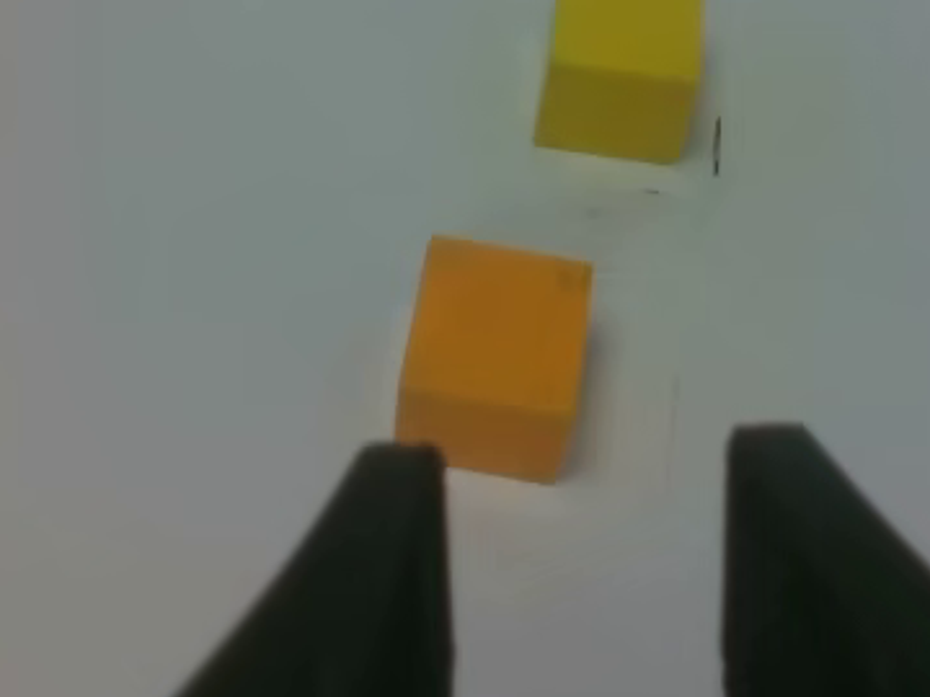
the plain orange cube measured width (inches): 1.6
